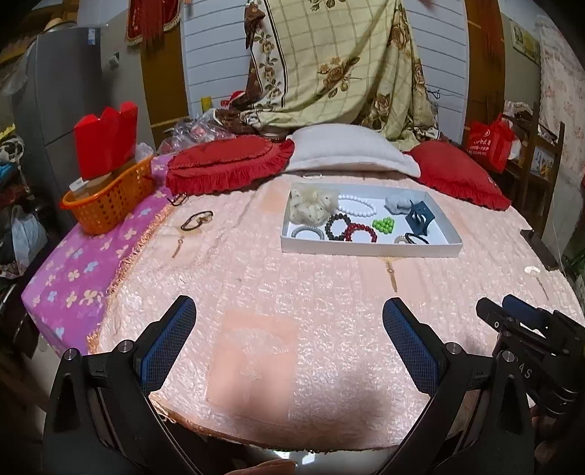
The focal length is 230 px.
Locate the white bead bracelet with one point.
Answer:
(356, 207)

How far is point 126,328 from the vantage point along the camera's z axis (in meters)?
0.251

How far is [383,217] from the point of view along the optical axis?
0.449 m

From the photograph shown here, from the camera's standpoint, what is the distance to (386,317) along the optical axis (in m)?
0.107

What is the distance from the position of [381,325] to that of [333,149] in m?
0.486

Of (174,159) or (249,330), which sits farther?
(174,159)

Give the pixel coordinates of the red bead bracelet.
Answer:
(361, 233)

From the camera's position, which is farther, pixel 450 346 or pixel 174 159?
pixel 174 159

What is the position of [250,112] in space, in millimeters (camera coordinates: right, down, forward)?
(-202, -610, 983)

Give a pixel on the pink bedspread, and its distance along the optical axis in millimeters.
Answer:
(255, 292), 314 millimeters

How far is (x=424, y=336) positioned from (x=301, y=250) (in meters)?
0.301

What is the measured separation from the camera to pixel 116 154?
43.9cm

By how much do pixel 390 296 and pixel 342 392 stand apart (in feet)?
0.508

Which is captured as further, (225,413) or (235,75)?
(235,75)

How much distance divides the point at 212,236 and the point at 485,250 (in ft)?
1.855

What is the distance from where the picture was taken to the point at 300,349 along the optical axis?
0.803 feet

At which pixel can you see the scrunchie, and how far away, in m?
[314,207], 0.431 m

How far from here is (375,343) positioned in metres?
0.242

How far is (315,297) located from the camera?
305 mm

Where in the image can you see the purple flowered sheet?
[81, 277]

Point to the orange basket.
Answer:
(106,203)

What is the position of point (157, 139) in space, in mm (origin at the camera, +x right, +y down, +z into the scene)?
(-929, -680, 1275)

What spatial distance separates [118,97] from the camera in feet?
3.510
